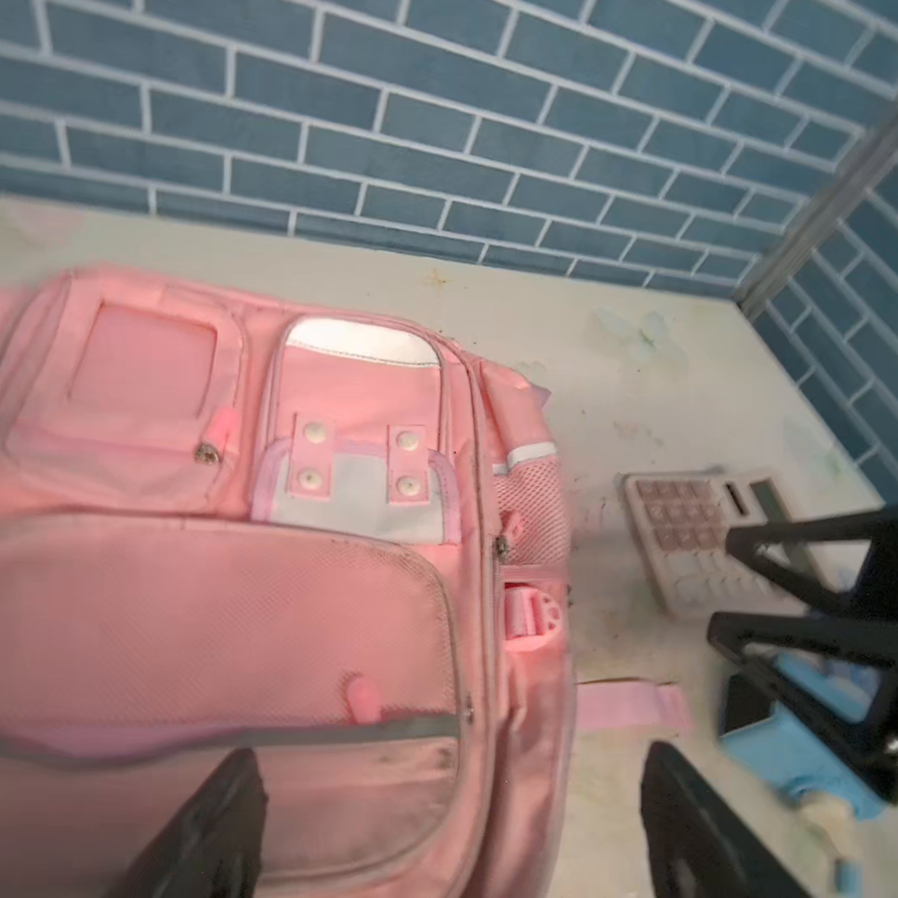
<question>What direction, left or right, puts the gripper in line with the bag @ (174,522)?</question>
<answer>Left</answer>
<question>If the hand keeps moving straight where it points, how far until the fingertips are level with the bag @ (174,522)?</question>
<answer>About 16.6 cm</answer>
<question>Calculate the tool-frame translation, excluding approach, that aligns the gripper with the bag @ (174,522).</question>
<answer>Left 12.9 cm; down 6.2 cm</answer>
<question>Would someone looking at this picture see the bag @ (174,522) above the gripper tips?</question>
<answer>Yes</answer>
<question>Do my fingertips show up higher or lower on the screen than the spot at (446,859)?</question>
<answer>Higher</answer>
